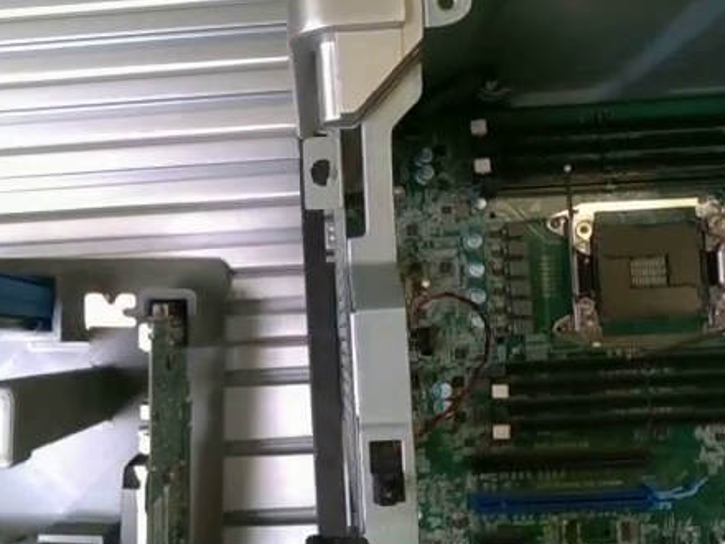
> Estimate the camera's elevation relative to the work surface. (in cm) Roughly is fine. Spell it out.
thirty-seven centimetres
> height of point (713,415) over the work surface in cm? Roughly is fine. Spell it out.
two centimetres
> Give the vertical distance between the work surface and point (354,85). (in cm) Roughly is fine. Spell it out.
seventeen centimetres
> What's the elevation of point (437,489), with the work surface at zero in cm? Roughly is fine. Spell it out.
two centimetres
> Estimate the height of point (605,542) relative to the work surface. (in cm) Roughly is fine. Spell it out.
two centimetres
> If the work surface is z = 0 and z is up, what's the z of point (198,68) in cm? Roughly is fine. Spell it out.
zero centimetres
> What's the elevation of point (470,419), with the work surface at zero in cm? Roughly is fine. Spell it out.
two centimetres
